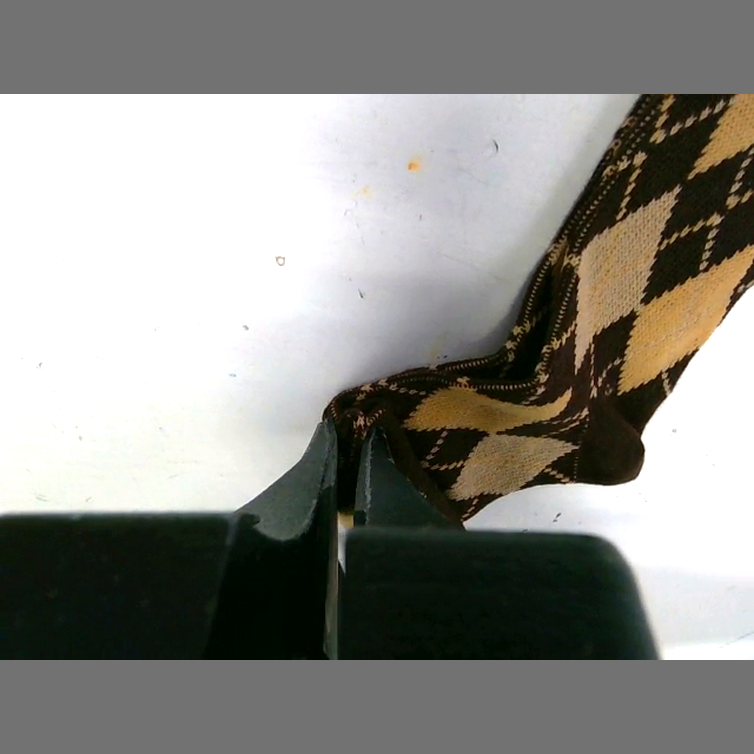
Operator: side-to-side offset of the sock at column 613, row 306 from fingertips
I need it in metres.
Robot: 0.082 right
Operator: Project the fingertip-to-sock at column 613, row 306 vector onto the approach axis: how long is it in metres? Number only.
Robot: 0.032
